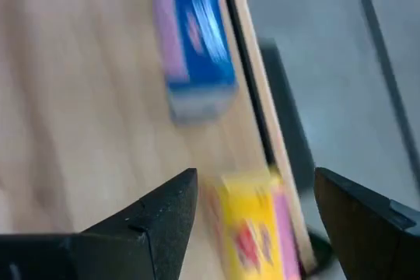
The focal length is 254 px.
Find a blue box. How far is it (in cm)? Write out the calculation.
Position in the image: (194, 57)
Edges: (163, 63), (228, 52)
Size in pixels = √((228 - 163)² + (63 - 52)²) = 66 px
True size ≈ 3.9 cm
Distance from the camera = focal length · true size / size in pixels = 254 · 3.9 / 66 = 15.0 cm
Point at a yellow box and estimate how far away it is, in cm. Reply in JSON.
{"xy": [253, 226], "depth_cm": 13.9}
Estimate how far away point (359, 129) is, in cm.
130.5
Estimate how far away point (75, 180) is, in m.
0.235
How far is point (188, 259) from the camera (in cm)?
24.7
